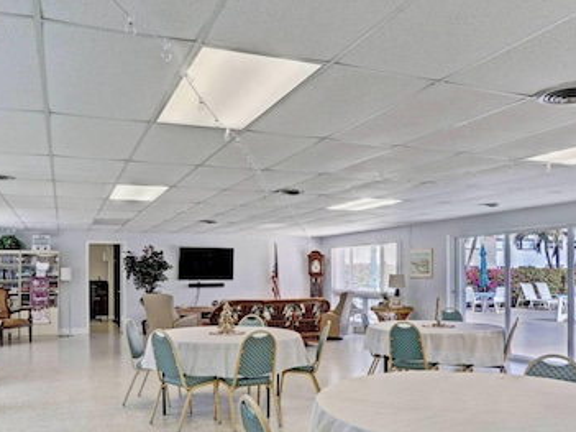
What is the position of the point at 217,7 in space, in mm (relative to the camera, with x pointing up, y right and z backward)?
(803, -279, -2221)

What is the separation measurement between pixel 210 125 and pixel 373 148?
1427 millimetres

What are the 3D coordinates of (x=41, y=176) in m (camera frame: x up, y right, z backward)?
(0.41, -2.62, -5.79)

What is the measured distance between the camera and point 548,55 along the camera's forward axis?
8.94ft

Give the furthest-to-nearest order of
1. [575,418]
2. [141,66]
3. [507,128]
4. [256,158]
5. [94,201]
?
[94,201]
[256,158]
[507,128]
[141,66]
[575,418]

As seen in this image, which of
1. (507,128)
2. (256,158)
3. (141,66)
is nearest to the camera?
(141,66)

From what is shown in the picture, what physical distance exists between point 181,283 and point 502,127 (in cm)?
1070

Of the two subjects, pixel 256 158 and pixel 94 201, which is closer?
pixel 256 158

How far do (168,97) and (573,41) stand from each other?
2.11 metres

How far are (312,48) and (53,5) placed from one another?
1107 mm

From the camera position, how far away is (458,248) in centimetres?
1022

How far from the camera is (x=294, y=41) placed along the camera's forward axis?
2.54 meters

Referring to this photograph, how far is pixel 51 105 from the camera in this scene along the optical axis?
343cm

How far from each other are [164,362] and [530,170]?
13.0 ft

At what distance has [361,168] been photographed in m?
5.44

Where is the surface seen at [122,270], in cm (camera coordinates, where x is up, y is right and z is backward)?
(-131, -399, -1295)

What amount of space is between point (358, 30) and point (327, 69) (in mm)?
466

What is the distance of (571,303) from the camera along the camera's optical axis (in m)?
8.12

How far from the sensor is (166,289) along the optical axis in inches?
527

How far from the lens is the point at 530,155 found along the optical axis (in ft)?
16.0

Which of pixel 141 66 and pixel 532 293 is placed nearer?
pixel 141 66

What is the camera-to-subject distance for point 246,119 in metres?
3.79

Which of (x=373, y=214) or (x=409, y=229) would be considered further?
(x=409, y=229)
